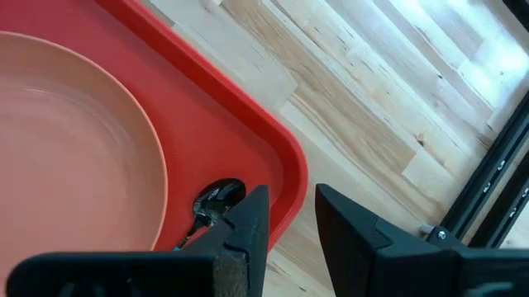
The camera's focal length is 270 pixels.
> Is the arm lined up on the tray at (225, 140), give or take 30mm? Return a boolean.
False
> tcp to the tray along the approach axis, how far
Approx. 173mm.
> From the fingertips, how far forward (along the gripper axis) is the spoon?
Still 134mm.
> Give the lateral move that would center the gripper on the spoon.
Estimate: 54mm left.
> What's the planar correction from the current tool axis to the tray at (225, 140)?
It's 56mm left and 35mm down in the gripper's frame.
